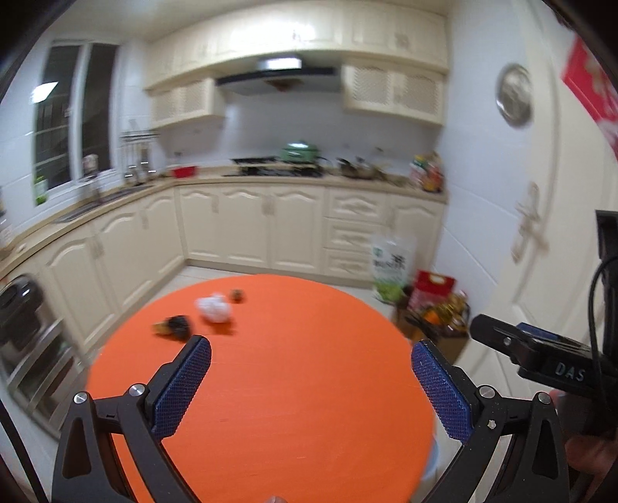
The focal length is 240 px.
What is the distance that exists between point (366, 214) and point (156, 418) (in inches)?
69.91

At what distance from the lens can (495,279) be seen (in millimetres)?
866

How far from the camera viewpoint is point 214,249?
205.2cm

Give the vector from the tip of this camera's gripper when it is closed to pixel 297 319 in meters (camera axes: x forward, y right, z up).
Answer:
(0.305, -0.024, -0.048)

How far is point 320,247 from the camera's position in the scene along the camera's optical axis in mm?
1897

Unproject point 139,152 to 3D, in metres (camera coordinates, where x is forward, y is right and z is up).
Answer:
(1.708, -1.623, 1.134)

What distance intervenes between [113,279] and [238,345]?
4.482 feet

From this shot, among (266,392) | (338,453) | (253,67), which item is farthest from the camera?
(253,67)

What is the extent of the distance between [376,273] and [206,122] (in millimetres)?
2211

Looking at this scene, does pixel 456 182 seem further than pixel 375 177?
No

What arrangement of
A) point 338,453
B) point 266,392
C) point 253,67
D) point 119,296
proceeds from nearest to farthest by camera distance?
point 338,453 → point 266,392 → point 119,296 → point 253,67

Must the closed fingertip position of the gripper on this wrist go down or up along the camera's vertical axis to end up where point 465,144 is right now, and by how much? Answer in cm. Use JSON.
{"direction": "up", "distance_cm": 82.3}

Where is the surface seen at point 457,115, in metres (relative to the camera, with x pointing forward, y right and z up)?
(1.208, 0.996, 1.064)

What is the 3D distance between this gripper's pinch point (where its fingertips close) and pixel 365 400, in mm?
226

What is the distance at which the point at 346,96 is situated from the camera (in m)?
1.56

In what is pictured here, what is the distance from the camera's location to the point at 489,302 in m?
0.73

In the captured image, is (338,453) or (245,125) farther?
(245,125)

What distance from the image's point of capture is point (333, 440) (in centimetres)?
24.6

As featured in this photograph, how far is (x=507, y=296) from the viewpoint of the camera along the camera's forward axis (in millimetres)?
611

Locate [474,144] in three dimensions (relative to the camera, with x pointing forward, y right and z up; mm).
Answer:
(1055, 937, 734)

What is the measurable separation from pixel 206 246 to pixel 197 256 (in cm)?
15.5

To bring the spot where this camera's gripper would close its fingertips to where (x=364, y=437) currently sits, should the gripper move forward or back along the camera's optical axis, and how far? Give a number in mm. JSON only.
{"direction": "forward", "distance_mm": 117}

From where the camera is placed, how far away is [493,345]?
7.43 inches

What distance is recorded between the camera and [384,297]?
70.63 inches

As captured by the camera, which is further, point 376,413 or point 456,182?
point 456,182

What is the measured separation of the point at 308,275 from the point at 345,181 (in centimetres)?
80.0

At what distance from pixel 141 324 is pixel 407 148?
7.341 ft
